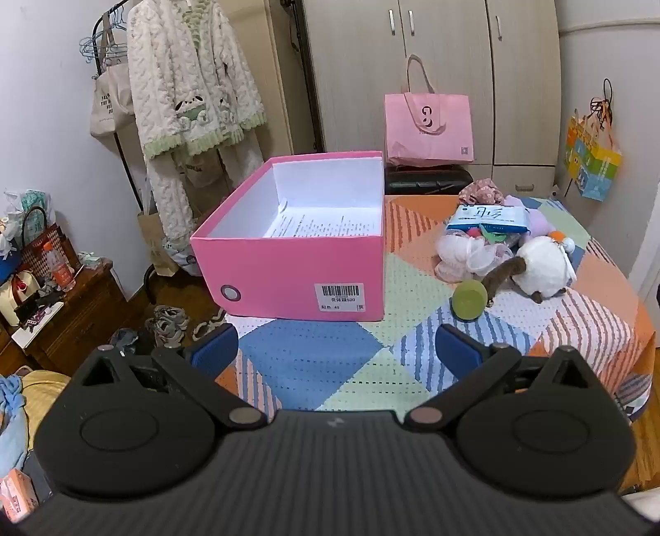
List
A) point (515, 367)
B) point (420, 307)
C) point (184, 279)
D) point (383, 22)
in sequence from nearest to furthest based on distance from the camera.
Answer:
point (515, 367), point (420, 307), point (383, 22), point (184, 279)

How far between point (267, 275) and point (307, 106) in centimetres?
126.6

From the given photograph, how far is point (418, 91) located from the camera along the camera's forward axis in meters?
1.014

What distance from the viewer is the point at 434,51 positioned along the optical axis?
91.7cm

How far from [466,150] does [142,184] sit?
1.494 meters

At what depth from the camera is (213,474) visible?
1.60 inches

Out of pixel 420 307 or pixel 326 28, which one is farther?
pixel 326 28

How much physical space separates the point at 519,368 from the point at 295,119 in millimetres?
1384

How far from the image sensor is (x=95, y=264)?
0.825 metres

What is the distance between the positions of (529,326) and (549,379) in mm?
276

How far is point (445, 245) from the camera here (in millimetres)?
362

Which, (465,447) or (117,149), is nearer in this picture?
(465,447)

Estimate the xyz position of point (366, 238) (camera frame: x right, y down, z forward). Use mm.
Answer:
(29, -15, 270)

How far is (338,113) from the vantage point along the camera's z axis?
1099mm

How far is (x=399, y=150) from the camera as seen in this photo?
3.340ft

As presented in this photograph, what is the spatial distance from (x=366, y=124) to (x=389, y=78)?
0.206 m

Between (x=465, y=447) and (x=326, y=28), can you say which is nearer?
(x=465, y=447)

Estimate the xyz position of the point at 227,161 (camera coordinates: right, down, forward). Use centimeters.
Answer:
(-45.4, -40.2, 122.9)

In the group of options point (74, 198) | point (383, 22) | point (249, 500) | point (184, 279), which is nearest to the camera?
point (249, 500)

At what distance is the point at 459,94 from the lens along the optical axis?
3.274 feet

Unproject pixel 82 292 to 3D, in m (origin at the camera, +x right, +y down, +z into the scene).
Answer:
(-0.807, 0.121, 0.741)

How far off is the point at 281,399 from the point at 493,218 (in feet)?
1.176

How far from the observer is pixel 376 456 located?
0.047m
